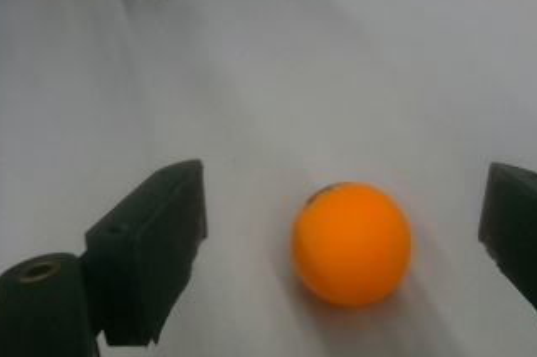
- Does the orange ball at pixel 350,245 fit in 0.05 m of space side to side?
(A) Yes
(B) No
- A
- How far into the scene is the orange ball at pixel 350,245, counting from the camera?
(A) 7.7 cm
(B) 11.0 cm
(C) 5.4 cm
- B
